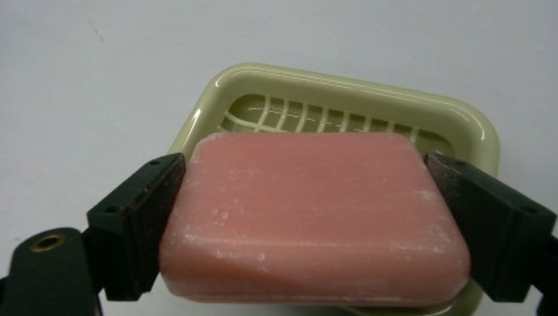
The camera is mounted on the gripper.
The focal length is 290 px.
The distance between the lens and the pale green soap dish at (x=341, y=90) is 0.122 m.
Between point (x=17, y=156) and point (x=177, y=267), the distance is 0.193 m.
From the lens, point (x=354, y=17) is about 0.184 m away.
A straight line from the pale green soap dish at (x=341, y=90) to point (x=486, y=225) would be 0.074 m long.
